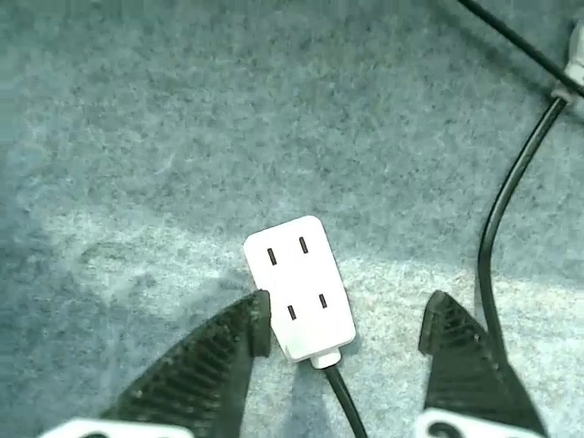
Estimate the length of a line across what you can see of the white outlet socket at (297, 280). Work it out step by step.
Real size ≈ 5.8 cm
Edge pixels: (278, 224), (327, 366)
Size in the image = √((327 - 278)² + (366 - 224)²) = 150 px
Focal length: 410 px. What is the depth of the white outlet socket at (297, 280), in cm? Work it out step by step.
Depth = focal length × real size / size in the image = 410 × 5.8 / 150 = 15.9 cm
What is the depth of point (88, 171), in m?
0.167
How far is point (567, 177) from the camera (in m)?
0.171
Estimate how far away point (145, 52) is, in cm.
17.0
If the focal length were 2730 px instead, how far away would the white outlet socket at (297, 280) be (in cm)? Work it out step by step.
Depth = focal length × real size / size in the image = 2730 × 5.8 / 150 = 105.6 cm
